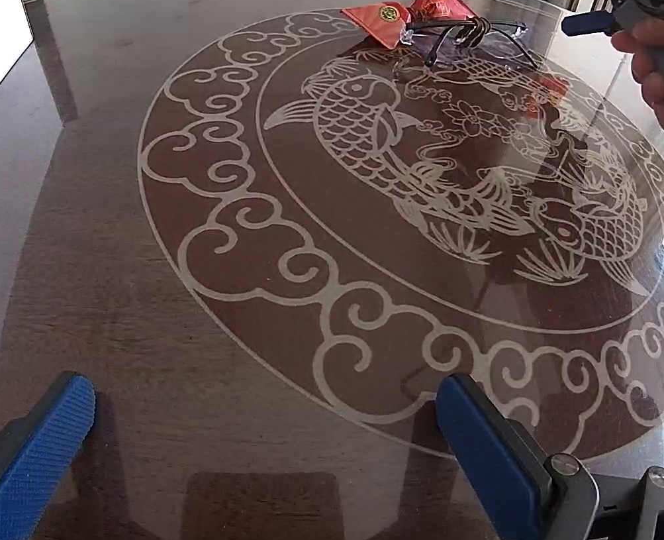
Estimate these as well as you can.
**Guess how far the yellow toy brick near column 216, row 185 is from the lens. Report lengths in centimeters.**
The camera can't see the yellow toy brick from here.

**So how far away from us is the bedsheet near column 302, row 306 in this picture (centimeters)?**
I'd need a view that shows the bedsheet, and this one doesn't.

**I'd like the distance from the camera to the spot at pixel column 30, row 375. Report lengths in centimeters.**
Roughly 10.3 cm from the viewpoint.

**Locate a dark glossy table with one point.**
column 141, row 297

